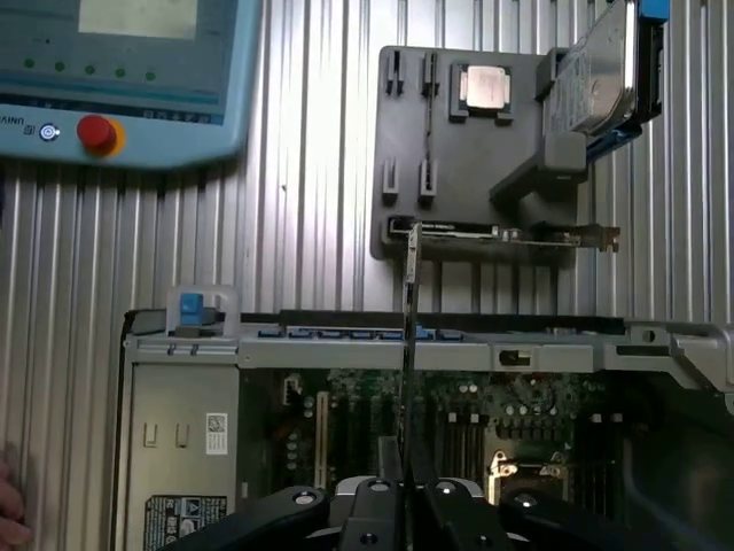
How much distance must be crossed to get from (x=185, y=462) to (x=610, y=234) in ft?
1.097

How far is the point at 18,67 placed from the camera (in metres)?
0.421

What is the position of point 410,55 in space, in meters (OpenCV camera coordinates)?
(0.045, -0.230, 0.459)

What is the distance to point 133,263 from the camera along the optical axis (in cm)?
44.7

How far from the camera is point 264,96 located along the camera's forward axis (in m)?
0.461

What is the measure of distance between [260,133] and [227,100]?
0.048 metres

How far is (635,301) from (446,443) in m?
0.244

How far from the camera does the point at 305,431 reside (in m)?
0.423

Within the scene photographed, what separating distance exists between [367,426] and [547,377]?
7.08 inches

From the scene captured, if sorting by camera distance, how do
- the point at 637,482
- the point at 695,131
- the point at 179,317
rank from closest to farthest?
the point at 179,317 → the point at 637,482 → the point at 695,131

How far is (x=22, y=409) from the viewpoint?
43.5 centimetres

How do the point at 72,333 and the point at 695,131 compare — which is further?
the point at 695,131

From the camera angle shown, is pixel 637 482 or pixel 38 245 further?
pixel 38 245

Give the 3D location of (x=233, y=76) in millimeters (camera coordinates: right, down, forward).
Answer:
(-125, -193, 424)

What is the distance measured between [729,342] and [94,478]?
541 mm

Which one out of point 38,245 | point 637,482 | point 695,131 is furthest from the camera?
point 695,131

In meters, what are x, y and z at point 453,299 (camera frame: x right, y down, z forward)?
(0.088, 0.018, 0.457)

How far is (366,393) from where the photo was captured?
43.0 centimetres

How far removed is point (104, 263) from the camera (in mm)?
446

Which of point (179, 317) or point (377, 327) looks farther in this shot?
point (377, 327)

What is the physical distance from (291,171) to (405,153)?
116 millimetres

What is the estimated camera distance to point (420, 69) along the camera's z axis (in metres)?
0.459

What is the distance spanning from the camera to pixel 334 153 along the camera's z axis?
0.461 m
